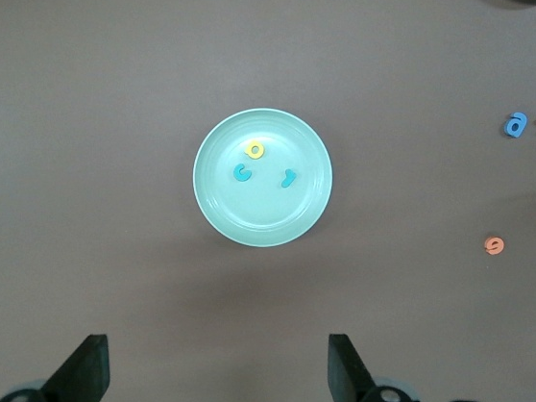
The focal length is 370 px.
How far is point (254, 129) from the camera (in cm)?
53.3
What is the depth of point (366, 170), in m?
0.551
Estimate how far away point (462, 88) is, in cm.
53.3
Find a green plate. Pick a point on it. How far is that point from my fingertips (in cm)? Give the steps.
Where the fingertips would meet: at (219, 342), depth: about 16.4 cm
Green plate: at (262, 168), depth: about 54.5 cm
Ahead = object depth - fingertip depth = 54.5 - 16.4 = 38.1 cm
Right of the fingertips: about 3.9 cm
Down from the fingertips: about -11.0 cm
Distance = sqrt(ahead^2 + right^2 + down^2) = sqrt(38.1^2 + 3.9^2 + (-11.0)^2) = 39.8 cm
